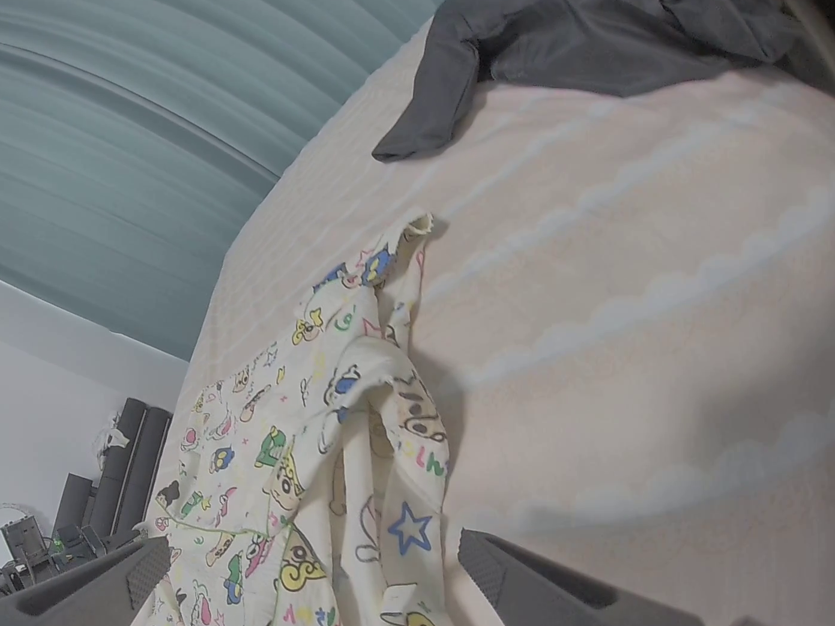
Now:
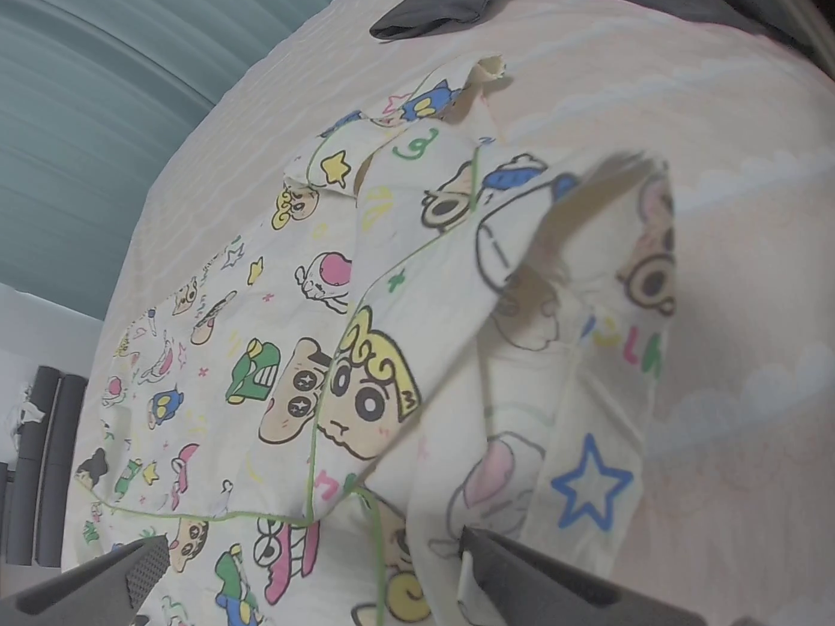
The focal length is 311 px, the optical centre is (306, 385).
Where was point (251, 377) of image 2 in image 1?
[269, 451]
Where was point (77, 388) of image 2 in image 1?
[160, 421]
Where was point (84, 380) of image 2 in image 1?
[167, 415]
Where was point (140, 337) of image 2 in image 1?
[211, 401]
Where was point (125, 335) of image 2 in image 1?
[201, 395]
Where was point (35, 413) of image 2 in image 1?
[120, 438]
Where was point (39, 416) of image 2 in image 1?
[124, 441]
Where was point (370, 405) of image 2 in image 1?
[282, 485]
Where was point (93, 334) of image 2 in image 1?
[178, 378]
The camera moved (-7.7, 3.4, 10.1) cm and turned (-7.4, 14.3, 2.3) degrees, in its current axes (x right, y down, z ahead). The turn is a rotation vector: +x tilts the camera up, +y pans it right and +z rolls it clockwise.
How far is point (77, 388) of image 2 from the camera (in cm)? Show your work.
In image 1: (160, 421)
Lens distortion: too large to triangulate
Depth ≈ 175.8 cm
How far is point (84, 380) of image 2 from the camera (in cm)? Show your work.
In image 1: (167, 415)
Lens distortion: too large to triangulate
Depth ≈ 179.7 cm
